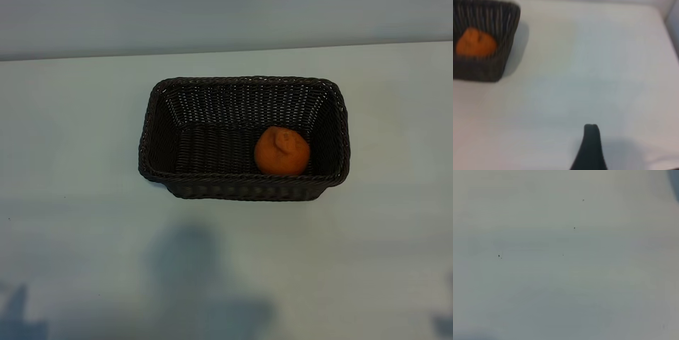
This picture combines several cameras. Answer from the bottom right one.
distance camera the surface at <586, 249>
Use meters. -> 0.28 meters
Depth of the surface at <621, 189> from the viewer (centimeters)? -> 32 centimeters
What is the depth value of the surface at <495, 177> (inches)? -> 12 inches
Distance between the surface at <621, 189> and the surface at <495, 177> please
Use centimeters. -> 12 centimeters
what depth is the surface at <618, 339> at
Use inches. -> 10 inches
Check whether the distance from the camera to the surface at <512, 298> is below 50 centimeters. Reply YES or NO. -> YES
